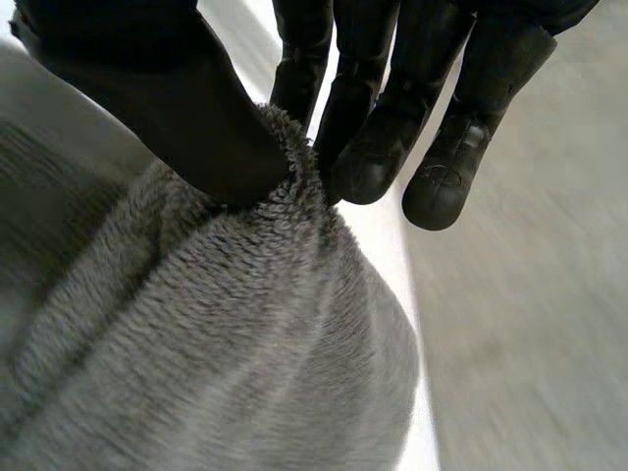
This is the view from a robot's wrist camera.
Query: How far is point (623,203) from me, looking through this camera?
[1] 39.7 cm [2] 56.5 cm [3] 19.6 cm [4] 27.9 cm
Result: [2] 56.5 cm
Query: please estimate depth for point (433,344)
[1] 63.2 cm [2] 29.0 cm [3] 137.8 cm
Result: [1] 63.2 cm
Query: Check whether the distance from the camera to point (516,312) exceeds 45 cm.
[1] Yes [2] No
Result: [1] Yes
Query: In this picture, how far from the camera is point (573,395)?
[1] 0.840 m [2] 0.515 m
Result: [2] 0.515 m
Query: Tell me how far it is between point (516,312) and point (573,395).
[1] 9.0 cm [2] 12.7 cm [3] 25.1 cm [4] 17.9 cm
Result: [2] 12.7 cm
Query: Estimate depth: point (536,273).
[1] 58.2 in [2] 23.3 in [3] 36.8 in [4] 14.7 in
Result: [2] 23.3 in
